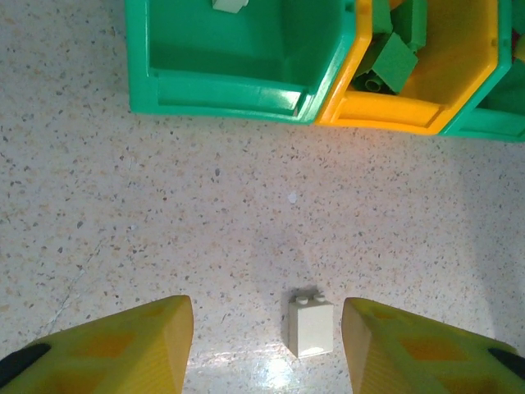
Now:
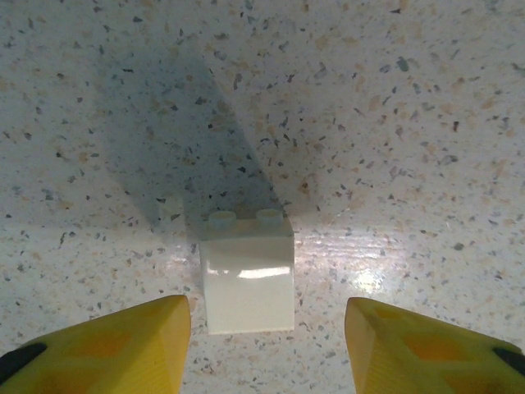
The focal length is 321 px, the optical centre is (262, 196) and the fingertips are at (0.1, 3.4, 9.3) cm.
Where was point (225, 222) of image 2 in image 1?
[304, 301]
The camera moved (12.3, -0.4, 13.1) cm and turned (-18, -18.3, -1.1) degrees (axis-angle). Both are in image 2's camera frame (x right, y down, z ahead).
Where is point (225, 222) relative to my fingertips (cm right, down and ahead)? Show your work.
In image 1: (304, 301)
Lens distortion: small
With the camera's turn undone = (304, 301) rotated by (18, 18.3, 1.1) degrees = (411, 202)
Parallax in x = 411 - 225 = 186 px
Pixels from centre = 411 - 262 = 149 px
Depth = (focal length * move right - pixels from centre * move ahead) / parallax = (321 * 12.3 - 149 * 13.1) / 186 = (3948.3 - 1951.9) / 186 = 1996.4 / 186 = 10.7 cm
Right of the camera = (x - centre x) * depth / focal length = (225 - 262) * 10.7 / 321 = -1.2 cm
Down from the camera = (y - centre y) * depth / focal length = (222 - 196) * 10.7 / 321 = 0.9 cm
Offset = (right, down, depth) - fingertips = (-1.2, 0.9, 10.7) - (0.1, 3.4, 9.3) = (-1.3, -2.5, 1.4) cm
Between the fingers? no
